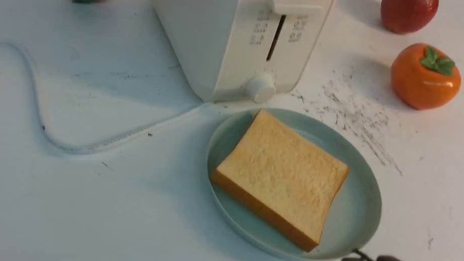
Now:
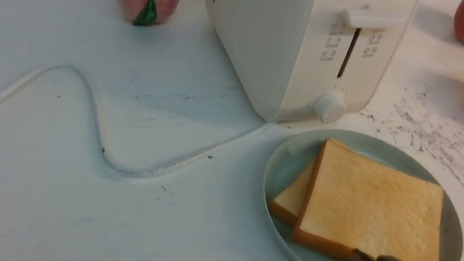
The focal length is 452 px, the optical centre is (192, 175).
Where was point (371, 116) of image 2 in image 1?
[301, 97]
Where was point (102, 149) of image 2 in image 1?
[42, 126]
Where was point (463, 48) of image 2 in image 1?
[388, 34]
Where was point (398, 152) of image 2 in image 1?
[322, 130]
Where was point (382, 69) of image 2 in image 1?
[308, 53]
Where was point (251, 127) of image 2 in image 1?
[189, 106]
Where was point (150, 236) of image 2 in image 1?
[90, 209]
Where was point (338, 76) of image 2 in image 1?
[267, 59]
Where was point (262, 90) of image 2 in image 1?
[198, 70]
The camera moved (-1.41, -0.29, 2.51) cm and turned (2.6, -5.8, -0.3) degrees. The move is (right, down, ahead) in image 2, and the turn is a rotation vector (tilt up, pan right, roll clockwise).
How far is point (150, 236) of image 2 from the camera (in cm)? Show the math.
In image 1: (90, 209)
Lens distortion: small
With the camera's turn undone = (90, 209) rotated by (-2.6, 5.8, 0.3) degrees = (137, 229)
Disparity in x = 137 - 150 = -13 px
Pixels from centre = 137 - 192 = -55 px
Depth = (focal length * move right - pixels from centre * move ahead) / disparity = (452 * (-1.41) - (-55) * 2.51) / (-13) = (-637.32 - (-138.05)) / (-13) = -499.27 / (-13) = 38.4 cm
